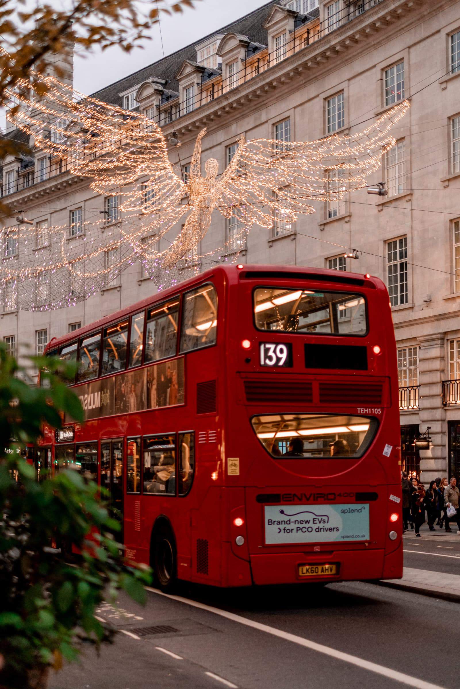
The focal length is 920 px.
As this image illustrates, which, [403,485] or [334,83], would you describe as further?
[334,83]

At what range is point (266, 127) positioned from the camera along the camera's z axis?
37844 mm

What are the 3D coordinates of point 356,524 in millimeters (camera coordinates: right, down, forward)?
(1514, 2158, 11078)

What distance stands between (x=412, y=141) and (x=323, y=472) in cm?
2211

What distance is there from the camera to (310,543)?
1078cm

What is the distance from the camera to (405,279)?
31.3m

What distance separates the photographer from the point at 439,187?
97.8 ft

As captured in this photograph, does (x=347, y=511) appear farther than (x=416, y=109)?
No

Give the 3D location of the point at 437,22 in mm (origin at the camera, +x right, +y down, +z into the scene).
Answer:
(6726, -10469, 30016)

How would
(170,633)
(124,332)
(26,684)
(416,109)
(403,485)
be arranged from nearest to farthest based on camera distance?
(26,684) < (170,633) < (124,332) < (403,485) < (416,109)

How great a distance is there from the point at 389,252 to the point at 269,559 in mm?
22670

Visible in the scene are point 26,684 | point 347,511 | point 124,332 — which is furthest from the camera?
point 124,332

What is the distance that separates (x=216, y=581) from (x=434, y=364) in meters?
20.4

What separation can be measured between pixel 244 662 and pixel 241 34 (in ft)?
138

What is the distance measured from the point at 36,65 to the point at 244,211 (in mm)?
27916

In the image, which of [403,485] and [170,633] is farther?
[403,485]

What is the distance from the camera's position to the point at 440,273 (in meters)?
29.6

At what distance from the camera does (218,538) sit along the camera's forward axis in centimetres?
1054

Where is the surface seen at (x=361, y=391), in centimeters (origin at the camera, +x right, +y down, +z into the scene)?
(160, 58, 1125)

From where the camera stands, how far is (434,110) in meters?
30.1

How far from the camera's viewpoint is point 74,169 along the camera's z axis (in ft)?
79.2

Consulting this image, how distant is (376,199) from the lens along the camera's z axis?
32188 millimetres

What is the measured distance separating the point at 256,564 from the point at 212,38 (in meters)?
39.8
